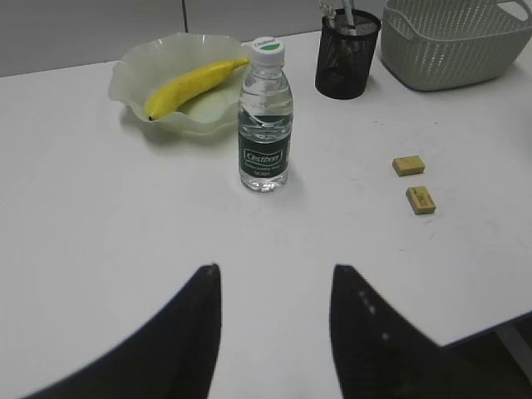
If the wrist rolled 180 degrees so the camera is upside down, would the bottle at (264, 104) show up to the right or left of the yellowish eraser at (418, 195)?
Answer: right
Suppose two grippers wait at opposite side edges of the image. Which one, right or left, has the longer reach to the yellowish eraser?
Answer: left
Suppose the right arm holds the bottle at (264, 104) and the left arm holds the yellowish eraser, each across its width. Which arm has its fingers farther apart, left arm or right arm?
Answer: right arm
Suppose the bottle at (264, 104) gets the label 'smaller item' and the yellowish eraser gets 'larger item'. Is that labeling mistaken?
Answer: yes
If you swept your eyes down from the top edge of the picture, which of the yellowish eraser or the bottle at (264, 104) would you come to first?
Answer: the bottle
